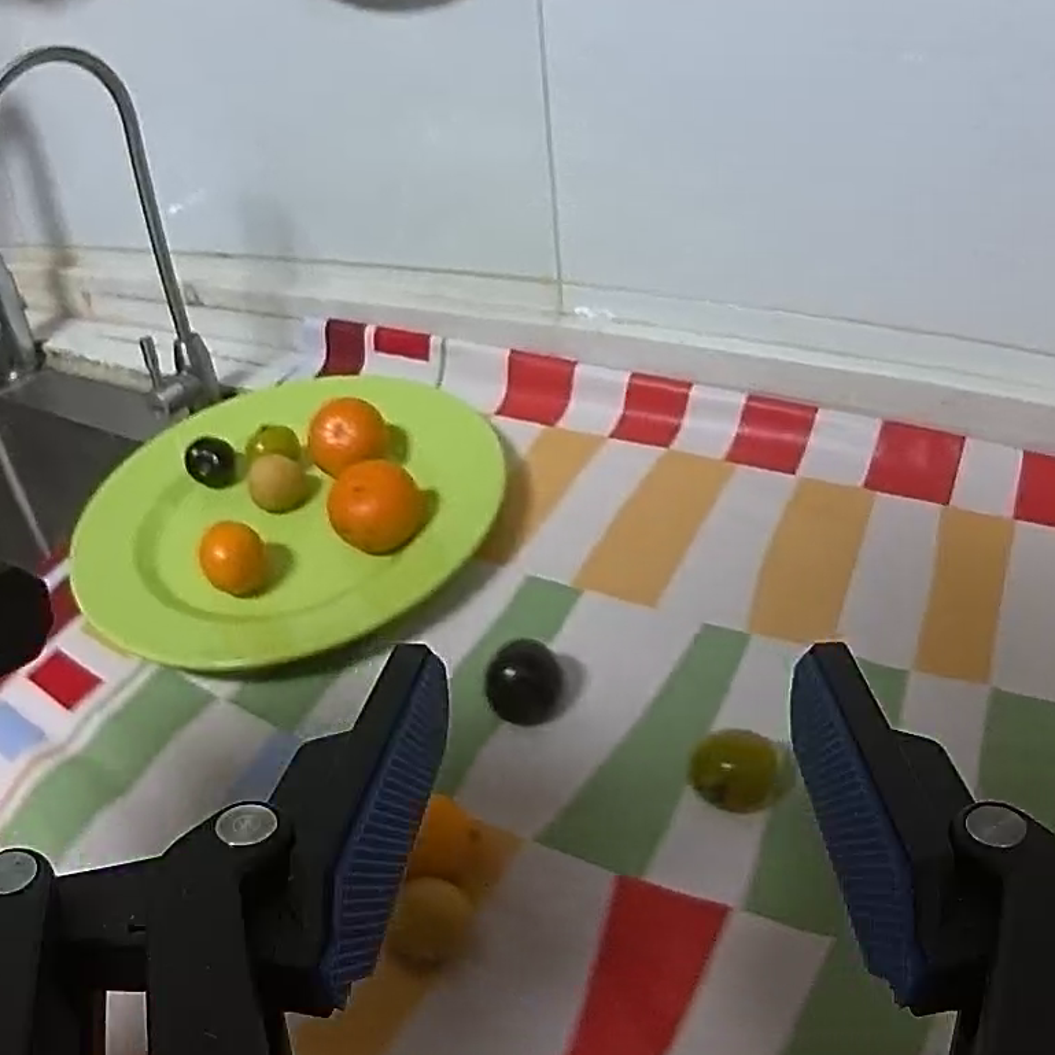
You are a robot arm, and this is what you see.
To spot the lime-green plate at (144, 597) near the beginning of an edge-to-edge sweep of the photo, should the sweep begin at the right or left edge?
left
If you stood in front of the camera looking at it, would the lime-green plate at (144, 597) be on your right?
yes
